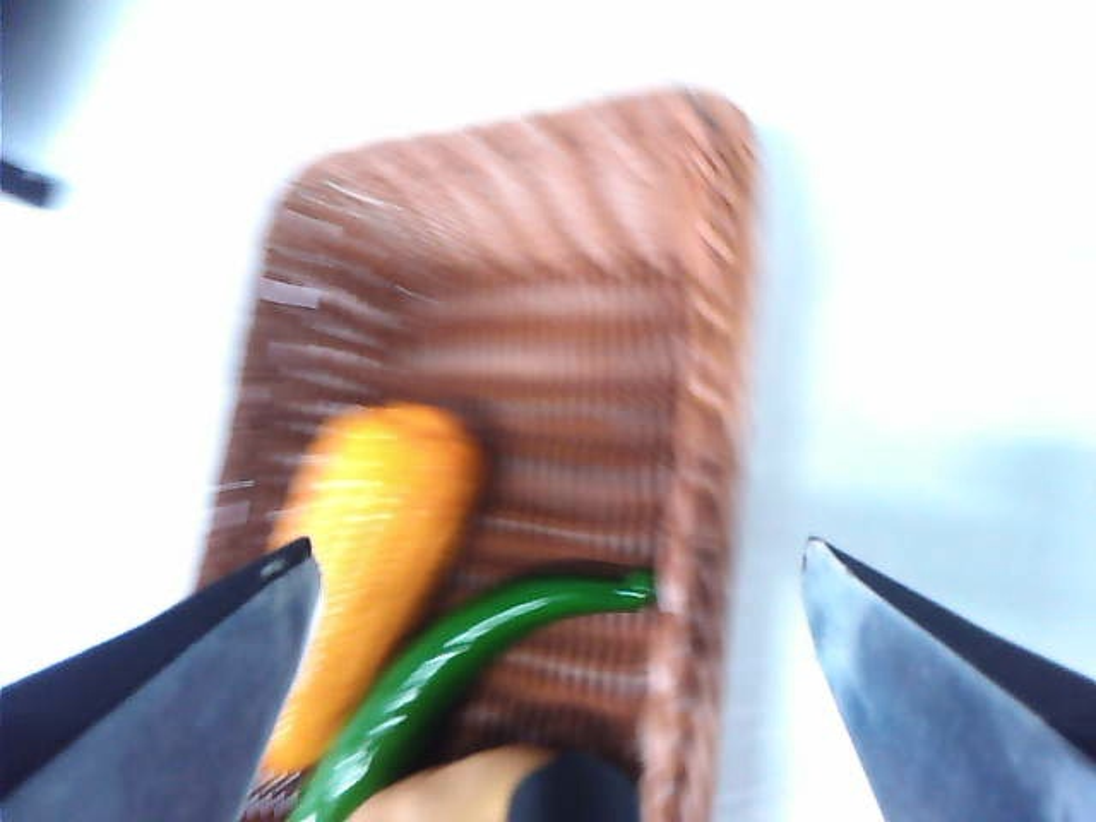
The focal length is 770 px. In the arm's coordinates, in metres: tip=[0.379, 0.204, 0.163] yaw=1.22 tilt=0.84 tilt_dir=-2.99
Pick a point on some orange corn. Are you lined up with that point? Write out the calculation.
Orange corn: at (386, 483)
Going straight down, the gripper lands at: (774, 639)
Gap right in the image ≈ -0.103 m
Gap up in the image ≈ 0.046 m
Image right, in the arm's axes = (cos(yaw), sin(yaw)) = (cos(1.22), sin(1.22)) = (0.344, 0.939)
Image up, in the arm's axes = (-sin(yaw), cos(yaw)) = (-0.939, 0.344)
Move = gap right · image right + gap up · image up = -0.103 · (0.344, 0.939) + 0.046 · (-0.939, 0.344) = (-0.079, -0.081) m
Goal = tip + move = (0.379, 0.204) + (-0.079, -0.081) = (0.300, 0.123) m
Length of the move = √((-0.079)² + (-0.081)²) = 0.113 m
Lined up (within 0.02 m)? 0.113 ≥ 0.02, so no
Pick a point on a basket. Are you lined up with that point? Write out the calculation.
Basket: at (535, 274)
Going straight down, the gripper lands at: (774, 639)
Gap right in the image ≈ -0.070 m
Gap up in the image ≈ 0.130 m
Image right, in the arm's axes = (cos(yaw), sin(yaw)) = (cos(1.22), sin(1.22)) = (0.344, 0.939)
Image up, in the arm's axes = (-sin(yaw), cos(yaw)) = (-0.939, 0.344)
Move = gap right · image right + gap up · image up = -0.070 · (0.344, 0.939) + 0.130 · (-0.939, 0.344) = (-0.146, -0.021) m
Goal = tip + move = (0.379, 0.204) + (-0.146, -0.021) = (0.233, 0.183) m
Length of the move = √((-0.146)² + (-0.021)²) = 0.148 m
Lined up (within 0.02 m)? 0.148 ≥ 0.02, so no
